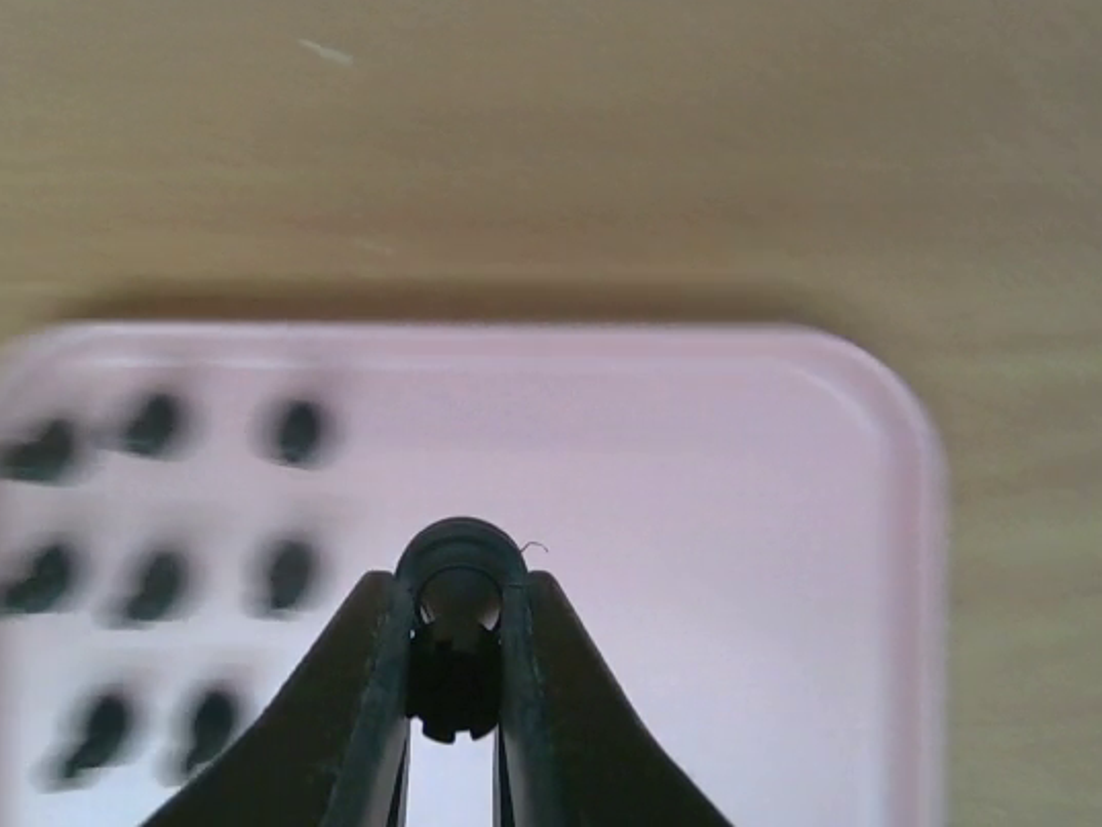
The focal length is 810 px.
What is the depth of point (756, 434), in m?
0.188
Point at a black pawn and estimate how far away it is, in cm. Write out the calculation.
Position in the image: (103, 733)
Edges: (73, 731), (118, 756)
Size in pixels = √((118 - 73)² + (756 - 731)²) = 51 px
Real size ≈ 1.2 cm
Distance = focal length × real size / size in pixels = 810 × 1.2 / 51 = 19.1 cm
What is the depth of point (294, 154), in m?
0.192
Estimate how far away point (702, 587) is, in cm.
18.8
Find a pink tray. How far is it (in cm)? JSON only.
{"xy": [727, 489], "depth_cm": 18.8}
